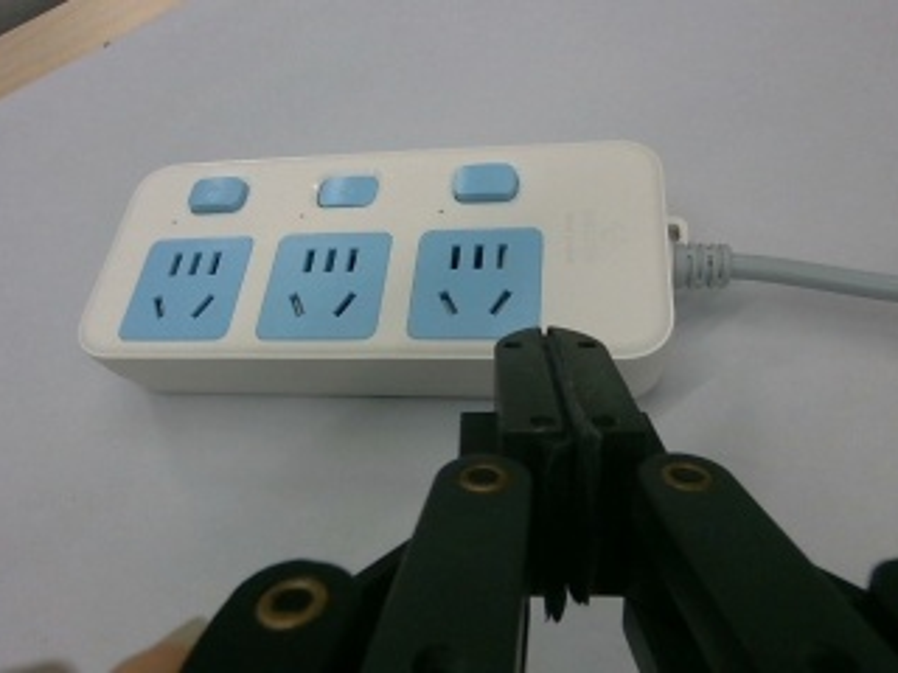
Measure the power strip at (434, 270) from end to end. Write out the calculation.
True size ~ 16.6 cm
Endpoints: (98, 277), (667, 266)
Size in pixels = sqrt((667 - 98)**2 + (277 - 266)**2) = 569 px
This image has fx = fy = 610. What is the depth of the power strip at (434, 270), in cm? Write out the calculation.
Distance = focal length * true size / size in pixels = 610 * 16.6 / 569 = 17.8 cm
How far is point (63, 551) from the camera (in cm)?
17.4
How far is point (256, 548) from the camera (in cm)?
16.7
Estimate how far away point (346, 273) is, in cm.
16.8
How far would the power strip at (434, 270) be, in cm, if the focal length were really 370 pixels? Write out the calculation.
Distance = focal length * true size / size in pixels = 370 * 16.6 / 569 = 10.8 cm
